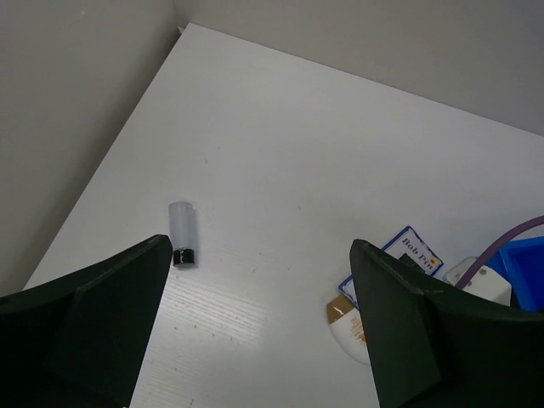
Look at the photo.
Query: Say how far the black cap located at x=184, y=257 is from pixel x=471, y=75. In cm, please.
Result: 56 centimetres
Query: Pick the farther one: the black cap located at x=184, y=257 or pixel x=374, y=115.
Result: pixel x=374, y=115
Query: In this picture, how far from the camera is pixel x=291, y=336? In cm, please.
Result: 46 centimetres
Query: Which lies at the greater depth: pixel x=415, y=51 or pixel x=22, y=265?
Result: pixel x=415, y=51
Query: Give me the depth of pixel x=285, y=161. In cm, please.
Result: 56 centimetres
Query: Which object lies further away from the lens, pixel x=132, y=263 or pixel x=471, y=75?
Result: pixel x=471, y=75
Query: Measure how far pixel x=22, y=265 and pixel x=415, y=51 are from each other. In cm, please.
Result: 70 centimetres
